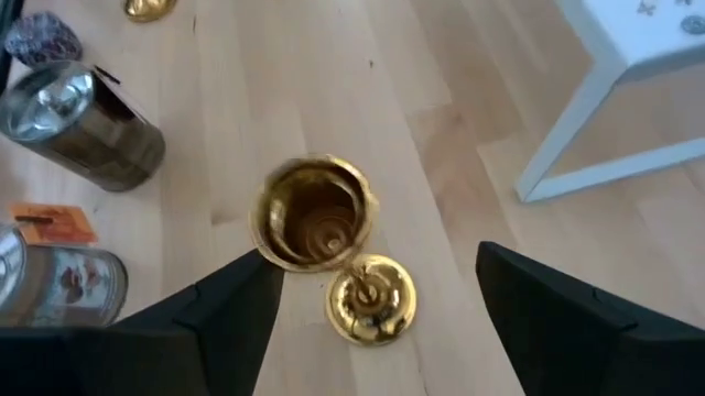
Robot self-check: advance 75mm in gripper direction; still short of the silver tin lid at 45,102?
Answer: yep
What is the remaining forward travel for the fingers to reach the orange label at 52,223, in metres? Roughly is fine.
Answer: 0.12m
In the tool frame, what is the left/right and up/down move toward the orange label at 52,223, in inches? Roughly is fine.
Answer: left 8in, down 2in
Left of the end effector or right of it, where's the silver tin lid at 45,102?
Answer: left
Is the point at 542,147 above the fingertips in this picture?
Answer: yep
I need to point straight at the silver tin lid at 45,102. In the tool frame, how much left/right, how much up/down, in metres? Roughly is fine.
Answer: left 0.24m, up 0.03m
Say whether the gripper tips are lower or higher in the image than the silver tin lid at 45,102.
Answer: lower
